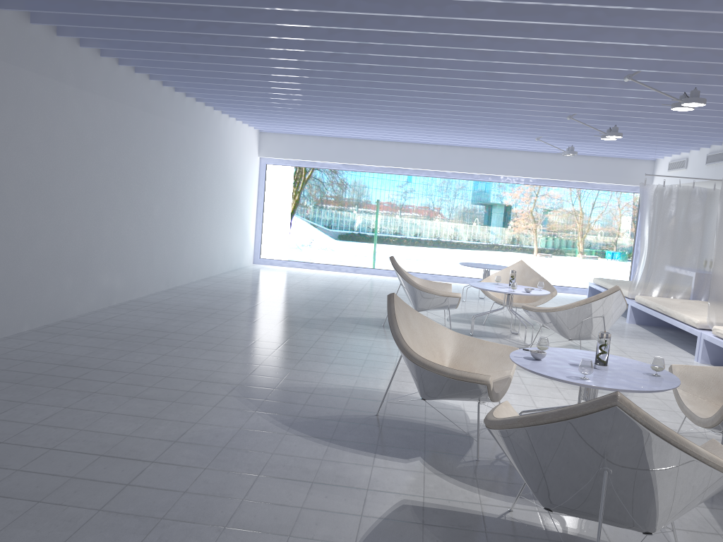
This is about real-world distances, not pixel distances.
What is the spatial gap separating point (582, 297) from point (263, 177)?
20.2ft

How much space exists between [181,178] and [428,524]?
21.4ft

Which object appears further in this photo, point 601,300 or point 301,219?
point 301,219

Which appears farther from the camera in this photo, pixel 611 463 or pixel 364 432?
pixel 364 432

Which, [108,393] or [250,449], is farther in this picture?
[108,393]

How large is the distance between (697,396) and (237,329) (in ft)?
12.7

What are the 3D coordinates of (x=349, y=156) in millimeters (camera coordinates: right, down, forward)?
(-224, -2081, 11356)

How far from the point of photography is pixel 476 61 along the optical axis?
5.22 metres

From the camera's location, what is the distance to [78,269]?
5.88 metres

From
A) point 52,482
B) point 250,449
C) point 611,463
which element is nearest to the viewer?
point 611,463

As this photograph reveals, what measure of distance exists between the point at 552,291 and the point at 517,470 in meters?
5.25

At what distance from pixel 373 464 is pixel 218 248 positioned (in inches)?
285

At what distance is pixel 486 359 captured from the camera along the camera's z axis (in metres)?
3.84

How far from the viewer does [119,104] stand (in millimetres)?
6361

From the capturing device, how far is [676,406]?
455 centimetres

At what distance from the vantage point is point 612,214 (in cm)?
1267

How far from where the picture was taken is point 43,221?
5.28 meters

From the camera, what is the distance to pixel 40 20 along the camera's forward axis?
4.87 metres

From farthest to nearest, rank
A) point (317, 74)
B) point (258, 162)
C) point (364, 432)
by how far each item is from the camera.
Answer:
point (258, 162), point (317, 74), point (364, 432)

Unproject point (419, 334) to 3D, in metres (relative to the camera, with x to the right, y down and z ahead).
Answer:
(0.35, 0.38, 3.78)

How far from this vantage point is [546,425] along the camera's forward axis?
2.04 metres

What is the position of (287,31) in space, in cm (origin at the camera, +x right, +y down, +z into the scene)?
(-55, -179, 467)

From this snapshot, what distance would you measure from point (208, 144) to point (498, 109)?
414 centimetres
